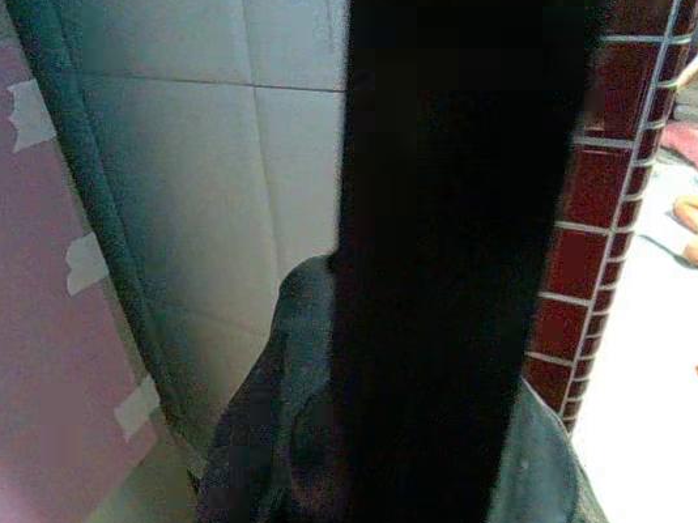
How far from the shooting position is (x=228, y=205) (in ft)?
1.44

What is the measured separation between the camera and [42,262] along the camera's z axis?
0.34 meters

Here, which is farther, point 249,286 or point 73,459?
point 249,286

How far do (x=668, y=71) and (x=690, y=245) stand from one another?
1.27 meters

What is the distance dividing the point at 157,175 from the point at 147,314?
0.615 feet

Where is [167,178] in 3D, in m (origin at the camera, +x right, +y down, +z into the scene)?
(-0.155, -0.071, 0.453)

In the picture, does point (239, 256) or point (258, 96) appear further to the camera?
point (239, 256)

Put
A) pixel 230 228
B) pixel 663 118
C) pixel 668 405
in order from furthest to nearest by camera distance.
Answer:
pixel 668 405, pixel 230 228, pixel 663 118

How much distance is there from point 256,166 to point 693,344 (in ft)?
3.45

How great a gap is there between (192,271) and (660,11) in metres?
0.41

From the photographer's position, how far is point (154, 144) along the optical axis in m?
0.44

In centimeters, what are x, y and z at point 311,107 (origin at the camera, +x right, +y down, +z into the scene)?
(-2.5, -10.1, 35.4)

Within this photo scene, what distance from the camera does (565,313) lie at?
0.34 meters

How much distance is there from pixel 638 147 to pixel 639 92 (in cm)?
2.7

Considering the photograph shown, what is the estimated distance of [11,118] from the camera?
31.4 centimetres

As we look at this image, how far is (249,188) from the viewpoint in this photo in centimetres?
41.7

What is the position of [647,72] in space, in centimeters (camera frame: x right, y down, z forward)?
(14.0, -8.8, 25.4)

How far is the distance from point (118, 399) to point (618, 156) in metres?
0.39

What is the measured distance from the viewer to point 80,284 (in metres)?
0.37

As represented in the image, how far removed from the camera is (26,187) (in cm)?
32.7

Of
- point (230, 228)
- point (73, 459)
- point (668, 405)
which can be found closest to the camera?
point (73, 459)

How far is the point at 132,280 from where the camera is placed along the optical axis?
0.56 m

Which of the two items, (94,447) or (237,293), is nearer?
(94,447)
